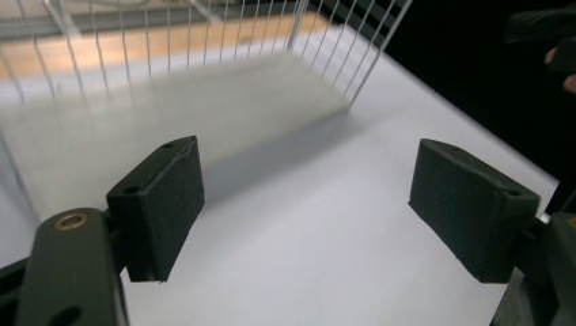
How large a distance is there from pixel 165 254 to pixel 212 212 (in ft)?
0.679

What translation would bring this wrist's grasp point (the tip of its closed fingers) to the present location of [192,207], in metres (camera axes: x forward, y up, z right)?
(-0.010, -0.019, -0.036)

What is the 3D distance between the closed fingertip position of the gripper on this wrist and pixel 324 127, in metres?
0.309

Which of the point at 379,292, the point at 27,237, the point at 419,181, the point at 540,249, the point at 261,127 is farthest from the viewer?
the point at 261,127

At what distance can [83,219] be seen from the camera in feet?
0.216

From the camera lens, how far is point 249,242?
27.2 cm

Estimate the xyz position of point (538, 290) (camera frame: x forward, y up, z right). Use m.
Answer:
(0.067, -0.029, 0.057)

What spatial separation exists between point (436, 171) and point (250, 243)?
208mm

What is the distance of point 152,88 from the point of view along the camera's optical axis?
34.3cm

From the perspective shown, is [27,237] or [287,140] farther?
[287,140]

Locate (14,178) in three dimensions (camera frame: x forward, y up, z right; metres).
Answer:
(0.242, -0.013, -0.226)

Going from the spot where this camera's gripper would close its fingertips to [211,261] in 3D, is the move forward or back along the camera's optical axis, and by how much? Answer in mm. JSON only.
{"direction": "forward", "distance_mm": 143}

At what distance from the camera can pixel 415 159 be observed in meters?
0.423

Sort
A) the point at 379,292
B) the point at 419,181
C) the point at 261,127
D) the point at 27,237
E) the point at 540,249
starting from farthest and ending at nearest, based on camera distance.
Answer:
the point at 261,127, the point at 379,292, the point at 27,237, the point at 419,181, the point at 540,249

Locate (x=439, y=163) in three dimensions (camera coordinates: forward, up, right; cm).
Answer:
(9.4, 0.0, 4.8)

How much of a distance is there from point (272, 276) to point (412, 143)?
0.306 meters

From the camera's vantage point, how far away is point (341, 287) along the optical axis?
0.270 m

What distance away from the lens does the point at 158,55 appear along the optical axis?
38.6 centimetres

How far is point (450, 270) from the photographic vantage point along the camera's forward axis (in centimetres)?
31.7

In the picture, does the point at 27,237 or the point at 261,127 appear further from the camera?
the point at 261,127

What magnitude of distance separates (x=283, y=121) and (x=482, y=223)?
312 millimetres

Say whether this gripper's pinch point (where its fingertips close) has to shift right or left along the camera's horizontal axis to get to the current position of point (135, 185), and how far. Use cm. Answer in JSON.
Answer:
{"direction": "left", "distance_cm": 4.2}

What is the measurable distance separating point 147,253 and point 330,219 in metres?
0.258

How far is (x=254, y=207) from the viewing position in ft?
0.976

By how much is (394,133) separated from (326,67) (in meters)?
0.164

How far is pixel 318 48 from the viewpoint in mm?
543
